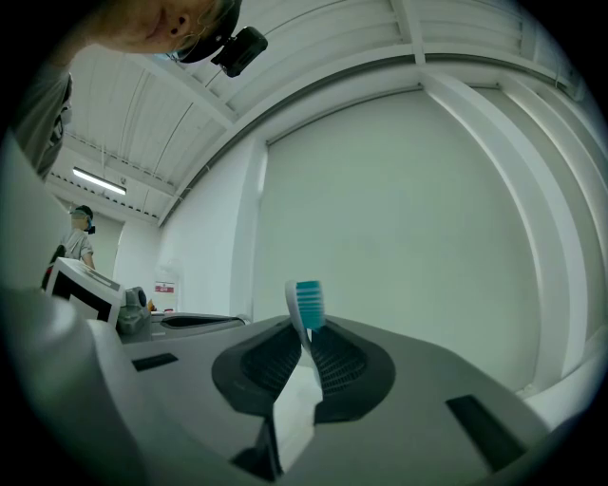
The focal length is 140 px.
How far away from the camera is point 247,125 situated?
1.28 m

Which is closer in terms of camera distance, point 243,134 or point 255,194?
point 255,194

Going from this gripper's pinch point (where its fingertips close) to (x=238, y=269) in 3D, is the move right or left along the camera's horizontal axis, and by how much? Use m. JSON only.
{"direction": "left", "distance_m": 0.386}

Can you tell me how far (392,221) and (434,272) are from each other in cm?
26.9

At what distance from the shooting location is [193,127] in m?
1.16

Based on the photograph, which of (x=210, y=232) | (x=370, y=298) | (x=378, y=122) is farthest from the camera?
(x=210, y=232)

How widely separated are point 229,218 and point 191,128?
4.897 feet

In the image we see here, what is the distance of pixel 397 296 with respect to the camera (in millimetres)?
477

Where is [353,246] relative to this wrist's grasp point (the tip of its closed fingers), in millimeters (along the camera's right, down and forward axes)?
(220, -37, 509)

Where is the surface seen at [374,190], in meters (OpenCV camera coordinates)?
(0.337, -0.255, 0.637)

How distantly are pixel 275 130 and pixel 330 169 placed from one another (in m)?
0.89

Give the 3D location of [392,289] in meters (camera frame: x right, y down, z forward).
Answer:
(0.338, 0.184, 0.492)

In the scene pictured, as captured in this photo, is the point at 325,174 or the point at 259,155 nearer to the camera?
the point at 325,174

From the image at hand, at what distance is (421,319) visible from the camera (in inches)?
16.11

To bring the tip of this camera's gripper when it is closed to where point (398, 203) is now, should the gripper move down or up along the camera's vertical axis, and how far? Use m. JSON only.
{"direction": "up", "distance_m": 0.228}

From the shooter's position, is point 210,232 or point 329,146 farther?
point 210,232

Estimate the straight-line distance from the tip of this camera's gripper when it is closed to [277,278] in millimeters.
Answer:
687

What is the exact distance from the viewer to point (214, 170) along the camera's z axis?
4.921 feet

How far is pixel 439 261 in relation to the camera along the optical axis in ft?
1.42

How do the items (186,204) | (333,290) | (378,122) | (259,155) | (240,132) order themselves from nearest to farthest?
(333,290), (378,122), (259,155), (240,132), (186,204)

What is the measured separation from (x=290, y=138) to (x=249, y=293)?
1316 millimetres

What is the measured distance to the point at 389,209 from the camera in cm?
58.0

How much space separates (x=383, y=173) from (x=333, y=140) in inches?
18.22

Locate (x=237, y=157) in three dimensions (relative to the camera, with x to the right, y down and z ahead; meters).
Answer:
(-0.656, -0.831, 1.197)

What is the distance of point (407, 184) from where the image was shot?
56.7cm

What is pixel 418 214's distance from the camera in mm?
513

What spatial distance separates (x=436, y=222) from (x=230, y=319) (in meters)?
0.73
